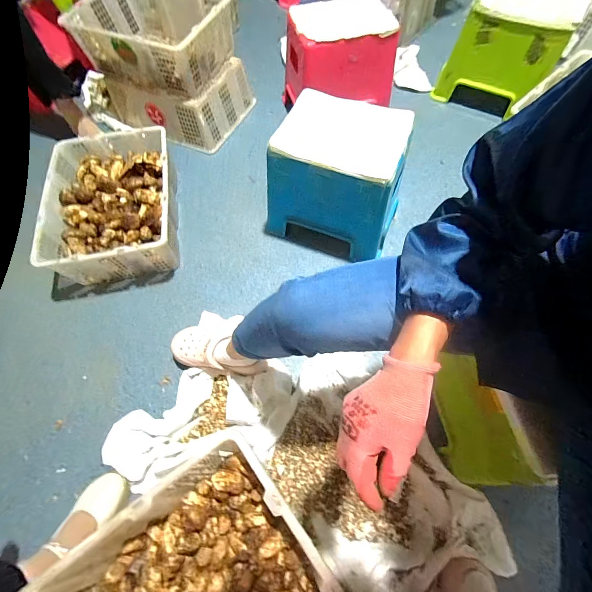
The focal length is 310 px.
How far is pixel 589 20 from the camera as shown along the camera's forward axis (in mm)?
1163

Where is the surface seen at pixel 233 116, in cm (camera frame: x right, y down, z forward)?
(-23.2, -66.8, 113.7)

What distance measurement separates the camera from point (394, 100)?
4.120ft

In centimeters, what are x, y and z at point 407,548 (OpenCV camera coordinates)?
(22.5, 51.2, 62.0)

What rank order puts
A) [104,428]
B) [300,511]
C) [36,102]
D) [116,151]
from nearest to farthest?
[300,511]
[104,428]
[116,151]
[36,102]

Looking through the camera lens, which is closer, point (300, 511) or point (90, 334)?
point (300, 511)

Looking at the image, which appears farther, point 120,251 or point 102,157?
point 102,157

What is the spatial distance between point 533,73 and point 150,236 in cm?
135.1

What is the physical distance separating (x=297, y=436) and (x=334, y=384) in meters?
0.151

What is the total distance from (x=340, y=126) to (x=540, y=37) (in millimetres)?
749

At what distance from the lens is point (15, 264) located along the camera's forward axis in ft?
3.062

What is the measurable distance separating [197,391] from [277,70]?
1445 mm

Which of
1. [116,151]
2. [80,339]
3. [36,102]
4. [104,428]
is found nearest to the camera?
[104,428]

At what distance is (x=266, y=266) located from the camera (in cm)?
92.7

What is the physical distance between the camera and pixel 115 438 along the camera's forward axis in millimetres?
732

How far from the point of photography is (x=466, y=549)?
61.4 cm

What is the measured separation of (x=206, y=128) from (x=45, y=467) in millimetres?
1077

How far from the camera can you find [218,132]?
109.9cm

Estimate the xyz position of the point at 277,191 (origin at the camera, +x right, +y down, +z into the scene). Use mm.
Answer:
(-49, -281, 821)

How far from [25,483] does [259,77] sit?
1569 mm

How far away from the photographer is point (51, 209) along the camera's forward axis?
2.857ft

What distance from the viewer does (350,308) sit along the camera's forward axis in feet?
1.196

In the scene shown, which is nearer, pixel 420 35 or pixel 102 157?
pixel 102 157
